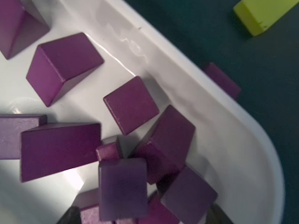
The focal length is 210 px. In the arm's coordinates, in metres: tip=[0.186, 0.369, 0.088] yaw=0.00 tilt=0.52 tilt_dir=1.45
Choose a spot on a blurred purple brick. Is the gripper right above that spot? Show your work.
Blurred purple brick: pixel (122, 188)
Spot straight below the gripper: (136, 195)
Error right in the picture ≈ -0.009 m
Error up in the picture ≈ 0.004 m
Picture right, in the arm's axes = (cos(yaw), sin(yaw)) = (cos(0.00), sin(0.00)) = (1.000, 0.000)
Picture up, in the arm's axes = (-sin(yaw), cos(yaw)) = (0.000, 1.000)
Move = error right × picture right + error up × picture up = -0.009 × (1.000, 0.000) + 0.004 × (0.000, 1.000) = (-0.009, 0.004) m
Target = tip + move = (0.186, 0.369) + (-0.009, 0.004) = (0.177, 0.373) m
Distance to move = √((-0.009)² + 0.004²) = 0.010 m
Lined up (within 0.02 m)? 0.010 < 0.02, so yes
